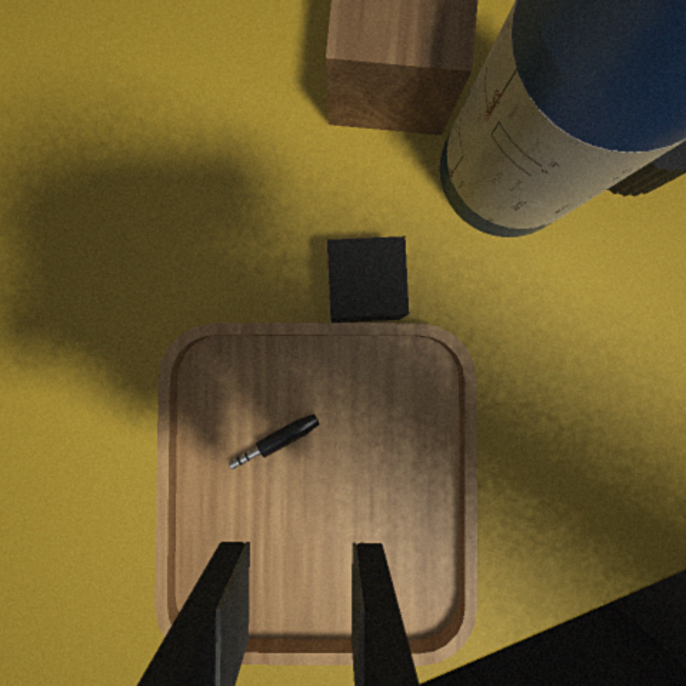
How far does the hand have to reach forward to get level with the block @ [368, 279]? Answer in millimetres.
64 mm from the fingertips.
lateral offset of the cube @ [398, 62] from the gripper fingers? Answer in millimetres.
29 mm right, approximately.
How much lateral travel brings the tool tip in line with the plug? Answer in millimetres.
It comes to 14 mm left.
Say whether the arm needs to shift left or right to align with the block @ [368, 279].
Right!
